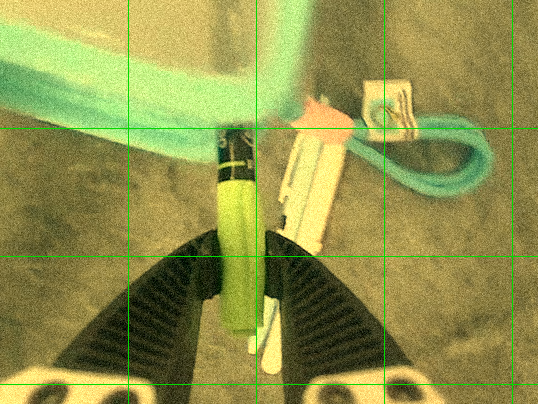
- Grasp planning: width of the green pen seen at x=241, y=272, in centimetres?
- 1.5 centimeters
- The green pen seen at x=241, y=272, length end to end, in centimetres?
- 6.4 centimeters
